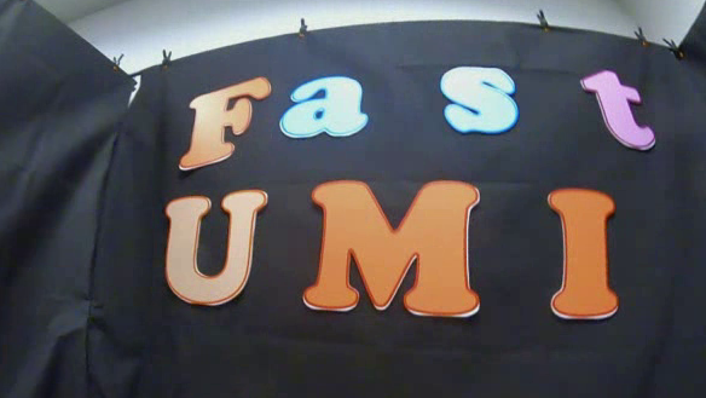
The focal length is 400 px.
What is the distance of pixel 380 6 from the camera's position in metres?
1.610

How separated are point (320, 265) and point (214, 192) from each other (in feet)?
1.379

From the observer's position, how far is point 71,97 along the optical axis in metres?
1.120

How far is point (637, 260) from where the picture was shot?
717mm

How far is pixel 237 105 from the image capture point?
1.232 metres

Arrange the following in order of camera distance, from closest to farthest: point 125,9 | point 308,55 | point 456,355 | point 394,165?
point 456,355
point 394,165
point 308,55
point 125,9

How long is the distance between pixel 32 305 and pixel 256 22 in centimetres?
163.8

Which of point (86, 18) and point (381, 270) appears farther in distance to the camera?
point (86, 18)

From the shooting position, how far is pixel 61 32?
3.365 feet

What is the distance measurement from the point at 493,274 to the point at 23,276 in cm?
120.1

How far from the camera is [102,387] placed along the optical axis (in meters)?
0.858

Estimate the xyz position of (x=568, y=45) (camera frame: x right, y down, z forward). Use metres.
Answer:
(0.750, -0.656, 1.144)

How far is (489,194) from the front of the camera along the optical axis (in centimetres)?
86.4

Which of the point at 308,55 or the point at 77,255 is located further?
the point at 308,55

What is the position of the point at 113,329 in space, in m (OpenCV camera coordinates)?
(-0.706, 0.411, 0.949)

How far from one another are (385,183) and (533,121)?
1.486ft

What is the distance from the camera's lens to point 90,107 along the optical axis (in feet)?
3.979

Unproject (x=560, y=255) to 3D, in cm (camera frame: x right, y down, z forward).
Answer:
(44.3, 11.7, 75.7)

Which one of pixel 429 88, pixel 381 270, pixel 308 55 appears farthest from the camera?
pixel 308 55

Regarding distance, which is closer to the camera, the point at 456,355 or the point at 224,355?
the point at 456,355

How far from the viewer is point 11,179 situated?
82.4 centimetres

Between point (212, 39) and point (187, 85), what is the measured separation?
49.2cm

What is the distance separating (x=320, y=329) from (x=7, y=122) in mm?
1134
